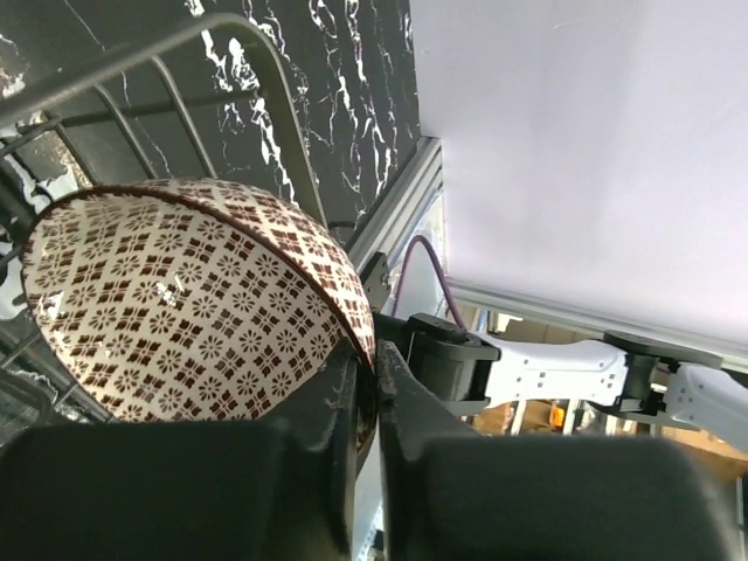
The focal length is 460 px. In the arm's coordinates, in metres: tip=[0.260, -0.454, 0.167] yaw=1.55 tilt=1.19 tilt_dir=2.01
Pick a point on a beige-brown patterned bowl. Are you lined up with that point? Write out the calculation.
Beige-brown patterned bowl: pixel (193, 298)
Where the gripper would land if lowered straight down: (188, 296)
Gap right in the image ≈ 0.002 m
Gap up in the image ≈ -0.002 m
Image right, in the arm's axes = (cos(yaw), sin(yaw)) = (cos(1.55), sin(1.55)) = (0.021, 1.000)
Image up, in the arm's axes = (-sin(yaw), cos(yaw)) = (-1.000, 0.021)
Move = gap right × image right + gap up × image up = 0.002 × (0.021, 1.000) + (-0.002) × (-1.000, 0.021) = (0.002, 0.002) m
Target = tip + move = (0.260, -0.454) + (0.002, 0.002) = (0.262, -0.452) m
Distance to move = √(0.002² + 0.002²) = 0.003 m
Lined up (within 0.02 m)? 0.003 < 0.02, so yes
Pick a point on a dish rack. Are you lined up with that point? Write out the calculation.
Dish rack: pixel (61, 402)
Where the gripper would land if lowered straight down: (188, 296)
Gap right in the image ≈ -0.021 m
Gap up in the image ≈ -0.063 m
Image right, in the arm's axes = (cos(yaw), sin(yaw)) = (cos(1.55), sin(1.55)) = (0.021, 1.000)
Image up, in the arm's axes = (-sin(yaw), cos(yaw)) = (-1.000, 0.021)
Move = gap right × image right + gap up × image up = -0.021 × (0.021, 1.000) + (-0.063) × (-1.000, 0.021) = (0.063, -0.022) m
Target = tip + move = (0.260, -0.454) + (0.063, -0.022) = (0.323, -0.476) m
Distance to move = √(0.063² + (-0.022)²) = 0.067 m
Lined up (within 0.02 m)? 0.067 ≥ 0.02, so no
